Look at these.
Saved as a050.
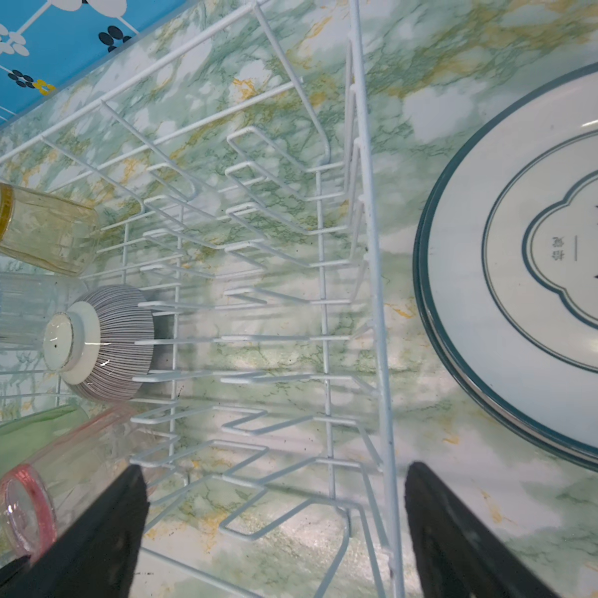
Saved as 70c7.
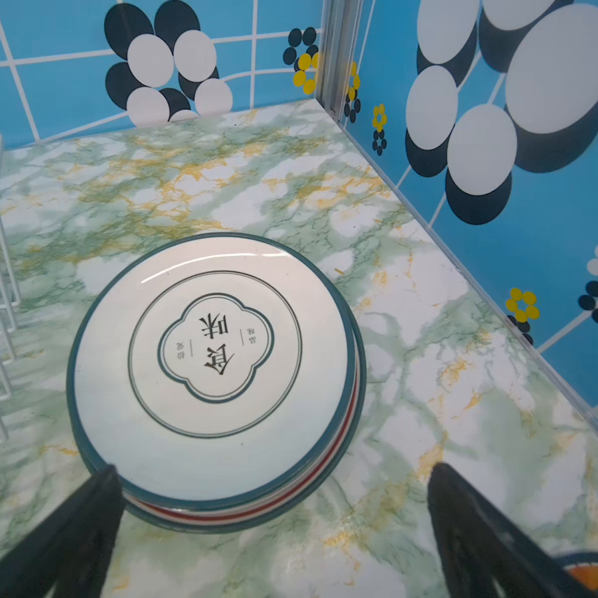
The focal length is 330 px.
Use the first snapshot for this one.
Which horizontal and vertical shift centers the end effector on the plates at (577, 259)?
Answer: 15.6 centimetres right / 2.4 centimetres up
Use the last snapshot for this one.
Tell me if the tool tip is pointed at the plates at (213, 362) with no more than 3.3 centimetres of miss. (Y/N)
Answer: N
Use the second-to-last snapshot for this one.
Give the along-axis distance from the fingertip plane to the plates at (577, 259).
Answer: 9.6 centimetres
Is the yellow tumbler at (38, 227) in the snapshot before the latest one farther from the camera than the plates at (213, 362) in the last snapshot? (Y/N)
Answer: Y
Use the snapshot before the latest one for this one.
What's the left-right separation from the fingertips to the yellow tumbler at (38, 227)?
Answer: 23.7 centimetres left
